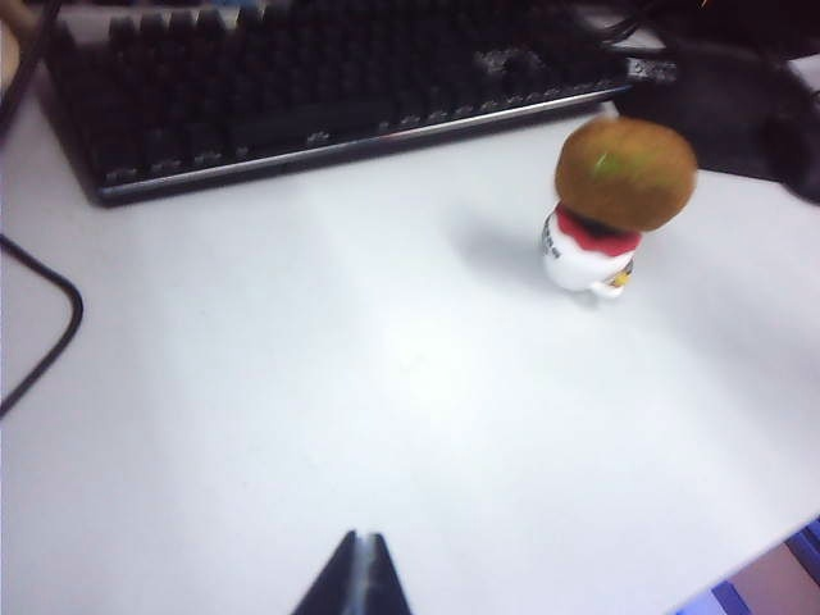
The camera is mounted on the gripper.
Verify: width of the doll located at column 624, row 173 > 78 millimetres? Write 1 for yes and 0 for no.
0
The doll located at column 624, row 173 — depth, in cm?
28.9
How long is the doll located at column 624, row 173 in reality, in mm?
98
